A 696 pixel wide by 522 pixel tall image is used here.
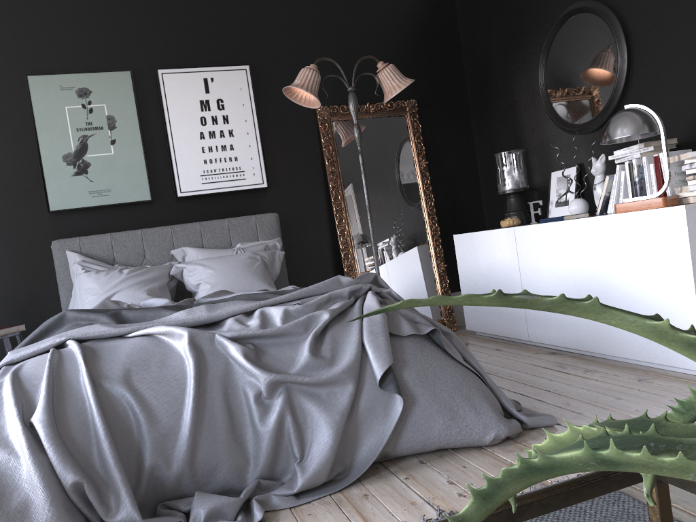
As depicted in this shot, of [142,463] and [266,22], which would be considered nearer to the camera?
[142,463]

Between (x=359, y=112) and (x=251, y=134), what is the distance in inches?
40.0

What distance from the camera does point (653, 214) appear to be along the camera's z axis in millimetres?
3154

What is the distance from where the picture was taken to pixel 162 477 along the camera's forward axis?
223cm

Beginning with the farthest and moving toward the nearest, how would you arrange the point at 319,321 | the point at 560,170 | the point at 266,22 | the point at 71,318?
the point at 266,22
the point at 560,170
the point at 71,318
the point at 319,321

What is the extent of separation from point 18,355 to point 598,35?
4028mm

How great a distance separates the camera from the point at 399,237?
552cm

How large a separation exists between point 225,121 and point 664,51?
3305 millimetres

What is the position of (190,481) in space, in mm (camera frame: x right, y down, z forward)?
(-591, 783, 2264)

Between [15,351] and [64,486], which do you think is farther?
[15,351]

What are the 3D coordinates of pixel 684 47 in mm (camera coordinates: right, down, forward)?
(1994, -1335, 3574)

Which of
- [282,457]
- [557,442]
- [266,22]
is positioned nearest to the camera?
[557,442]

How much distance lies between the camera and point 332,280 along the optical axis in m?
3.05

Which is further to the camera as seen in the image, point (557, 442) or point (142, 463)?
point (142, 463)

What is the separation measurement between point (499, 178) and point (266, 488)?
357 centimetres

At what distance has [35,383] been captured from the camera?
232 centimetres

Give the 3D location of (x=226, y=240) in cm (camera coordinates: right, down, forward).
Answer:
(-101, -27, 500)

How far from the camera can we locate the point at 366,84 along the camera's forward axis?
18.2 feet

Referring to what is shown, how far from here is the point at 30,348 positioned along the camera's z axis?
258 cm

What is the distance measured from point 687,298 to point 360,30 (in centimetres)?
379

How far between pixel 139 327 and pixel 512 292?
9.31 ft

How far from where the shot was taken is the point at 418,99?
225 inches

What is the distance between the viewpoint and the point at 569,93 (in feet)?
14.8
